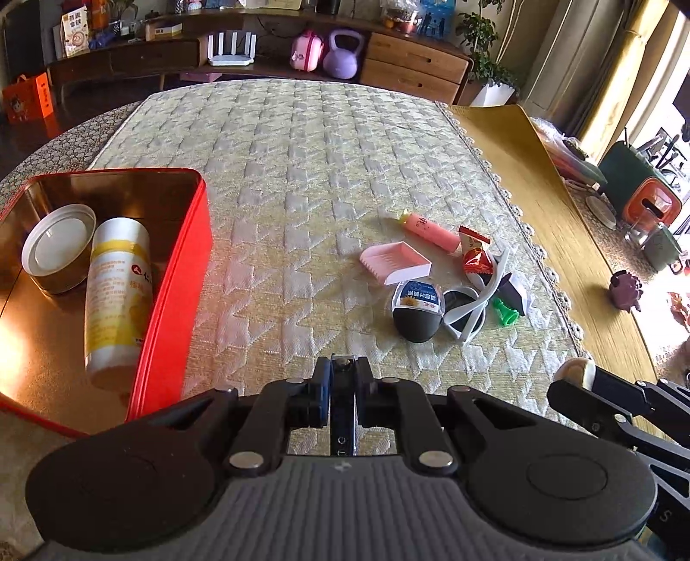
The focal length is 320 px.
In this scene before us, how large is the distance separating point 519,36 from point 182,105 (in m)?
1.789

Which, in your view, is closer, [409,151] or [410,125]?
[409,151]

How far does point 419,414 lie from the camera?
3.01 inches

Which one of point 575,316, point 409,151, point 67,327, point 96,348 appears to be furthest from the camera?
point 409,151

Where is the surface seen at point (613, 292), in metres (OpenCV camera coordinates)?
(0.351, 0.006, 0.308)

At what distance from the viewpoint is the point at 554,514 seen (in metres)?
0.038

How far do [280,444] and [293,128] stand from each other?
392 mm

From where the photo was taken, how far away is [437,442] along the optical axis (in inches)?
2.55

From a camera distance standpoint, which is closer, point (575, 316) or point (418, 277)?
point (418, 277)

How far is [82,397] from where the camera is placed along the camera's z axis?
0.493 ft

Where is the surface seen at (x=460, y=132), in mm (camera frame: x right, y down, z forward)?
(202, -264, 477)

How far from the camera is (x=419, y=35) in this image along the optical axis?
50.70 inches

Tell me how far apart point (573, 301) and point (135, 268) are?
40.4 cm

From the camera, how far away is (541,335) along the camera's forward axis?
0.837 feet

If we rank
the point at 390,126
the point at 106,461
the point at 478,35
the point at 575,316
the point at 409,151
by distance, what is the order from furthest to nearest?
the point at 478,35 → the point at 390,126 → the point at 409,151 → the point at 575,316 → the point at 106,461

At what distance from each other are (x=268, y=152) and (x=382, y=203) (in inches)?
5.49

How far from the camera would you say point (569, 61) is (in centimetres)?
101.8

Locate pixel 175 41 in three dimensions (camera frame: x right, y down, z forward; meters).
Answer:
(-0.844, -1.256, 1.121)

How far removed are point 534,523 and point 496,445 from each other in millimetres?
24

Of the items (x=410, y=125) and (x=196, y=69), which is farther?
(x=196, y=69)

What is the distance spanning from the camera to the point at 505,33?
1143 mm

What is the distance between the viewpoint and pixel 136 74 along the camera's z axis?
48.29 inches

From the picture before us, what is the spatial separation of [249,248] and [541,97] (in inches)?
72.00
